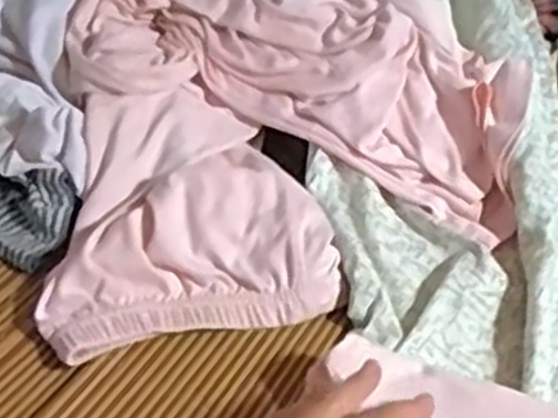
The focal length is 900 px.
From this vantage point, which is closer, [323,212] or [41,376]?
[41,376]

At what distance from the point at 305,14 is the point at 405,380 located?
1.087 feet

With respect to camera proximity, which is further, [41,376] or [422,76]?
[422,76]

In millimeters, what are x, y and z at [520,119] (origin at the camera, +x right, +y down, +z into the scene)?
(181, -67, 674)

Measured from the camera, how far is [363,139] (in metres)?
0.66

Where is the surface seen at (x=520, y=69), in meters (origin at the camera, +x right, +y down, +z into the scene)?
(0.186, -0.108, 0.692)

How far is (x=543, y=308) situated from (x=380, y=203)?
141 millimetres

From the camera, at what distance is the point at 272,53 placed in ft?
2.35

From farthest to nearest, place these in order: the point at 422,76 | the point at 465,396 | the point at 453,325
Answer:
1. the point at 422,76
2. the point at 453,325
3. the point at 465,396

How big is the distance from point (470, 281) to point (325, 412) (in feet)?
0.63

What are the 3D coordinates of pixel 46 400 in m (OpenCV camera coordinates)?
(-0.133, 0.109, 0.524)

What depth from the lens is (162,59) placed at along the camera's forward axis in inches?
27.26

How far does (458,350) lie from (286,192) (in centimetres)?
15.3

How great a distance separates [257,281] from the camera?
0.59 m

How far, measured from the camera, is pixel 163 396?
53.7 centimetres

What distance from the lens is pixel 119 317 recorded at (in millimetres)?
558

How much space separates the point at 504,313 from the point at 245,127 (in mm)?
235

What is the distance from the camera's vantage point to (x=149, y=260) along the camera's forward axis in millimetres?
582

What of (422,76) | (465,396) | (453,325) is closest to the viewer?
(465,396)

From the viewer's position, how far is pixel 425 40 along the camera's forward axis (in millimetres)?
717

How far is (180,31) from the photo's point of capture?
729 millimetres

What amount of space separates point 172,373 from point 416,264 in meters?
0.19
